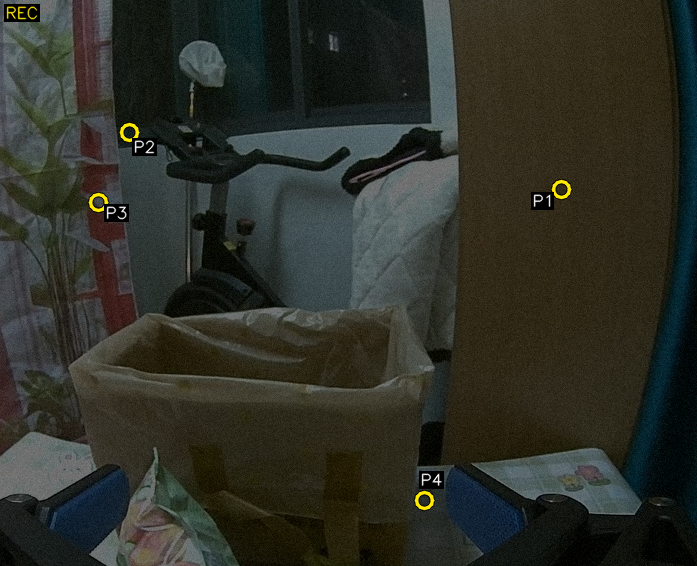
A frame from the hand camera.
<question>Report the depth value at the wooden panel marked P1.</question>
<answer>Around 65.6 centimetres</answer>
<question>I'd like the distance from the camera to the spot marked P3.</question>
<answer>Around 117.5 centimetres</answer>
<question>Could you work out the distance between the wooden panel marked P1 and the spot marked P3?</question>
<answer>Around 108.8 centimetres</answer>
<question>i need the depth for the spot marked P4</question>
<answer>Around 58.3 centimetres</answer>
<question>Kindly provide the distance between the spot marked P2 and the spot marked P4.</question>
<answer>Around 167.8 centimetres</answer>
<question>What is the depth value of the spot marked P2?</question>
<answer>Around 169.3 centimetres</answer>
